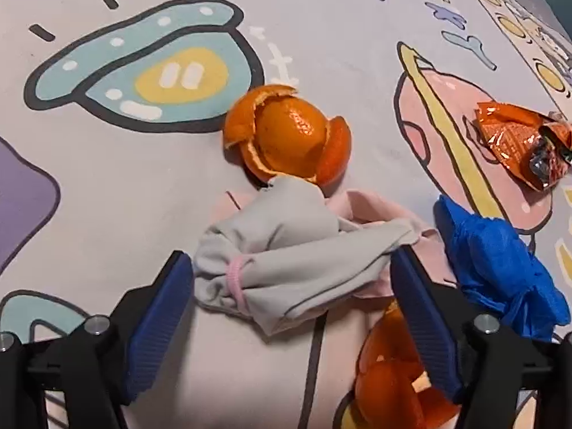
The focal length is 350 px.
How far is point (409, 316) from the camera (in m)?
0.095
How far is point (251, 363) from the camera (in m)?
0.118
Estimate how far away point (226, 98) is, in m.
0.199
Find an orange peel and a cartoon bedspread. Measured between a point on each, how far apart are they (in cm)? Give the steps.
Orange peel: pixel (282, 134), depth ≈ 16.4 cm
Cartoon bedspread: pixel (32, 111), depth ≈ 15.6 cm
Gap across the image ≈ 14.2 cm
Depth gap = 16.4 − 15.6 = 0.8 cm
Straight-line distance = √(gap across the image² + depth gap²) = √(14.2² + 0.8²) = 14.2 cm
